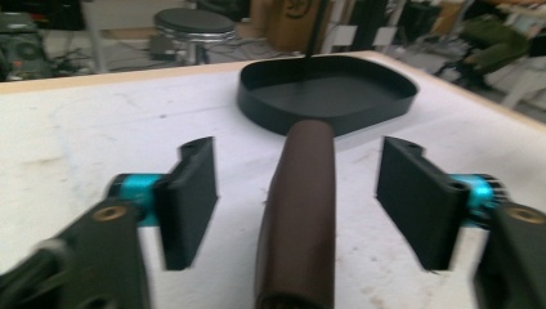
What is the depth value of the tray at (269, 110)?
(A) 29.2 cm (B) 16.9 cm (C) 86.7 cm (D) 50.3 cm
(A)

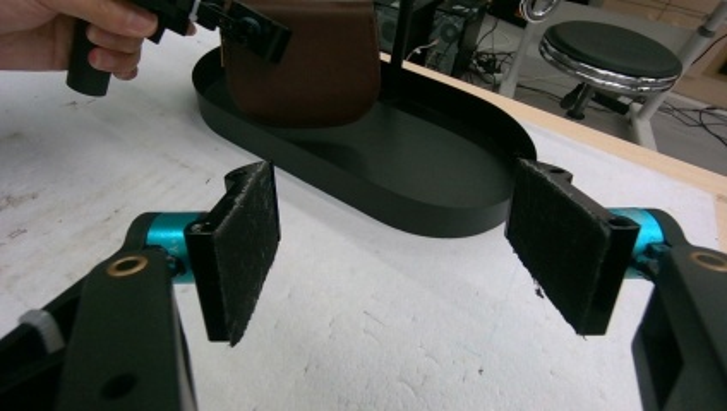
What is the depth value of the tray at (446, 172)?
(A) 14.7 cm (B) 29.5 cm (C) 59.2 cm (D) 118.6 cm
(B)

